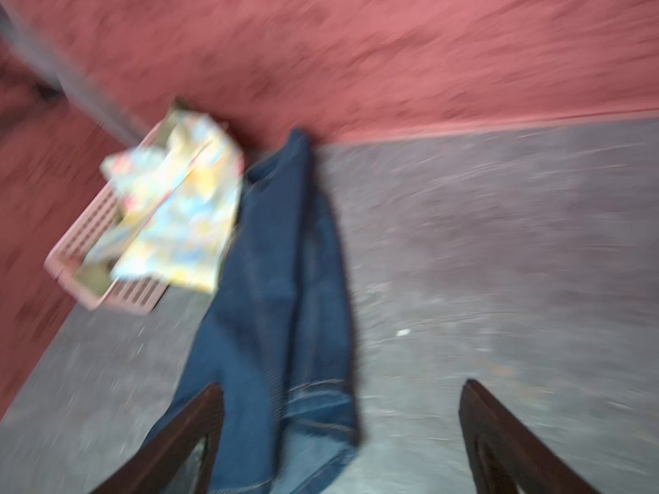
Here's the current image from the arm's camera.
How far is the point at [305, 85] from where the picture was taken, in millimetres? Maybe 443 mm.
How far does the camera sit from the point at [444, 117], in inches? About 16.4 in.
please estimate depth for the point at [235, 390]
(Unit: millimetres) Close to 323 mm.
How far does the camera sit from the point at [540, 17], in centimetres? Estimated at 28.1 cm.
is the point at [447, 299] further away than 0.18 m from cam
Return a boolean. True
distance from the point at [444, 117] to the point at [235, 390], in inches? The distance is about 17.8 in.
